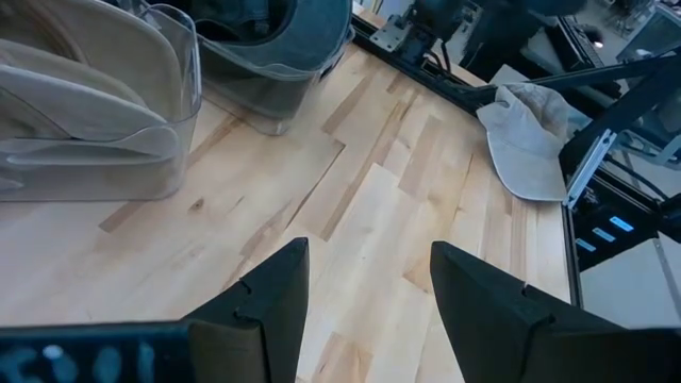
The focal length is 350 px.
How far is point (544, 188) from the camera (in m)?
0.61
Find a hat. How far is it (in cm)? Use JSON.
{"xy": [524, 120], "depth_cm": 60.0}
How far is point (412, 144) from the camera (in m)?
0.57
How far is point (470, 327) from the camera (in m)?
0.08
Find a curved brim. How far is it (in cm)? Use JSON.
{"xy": [530, 173], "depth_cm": 61.9}
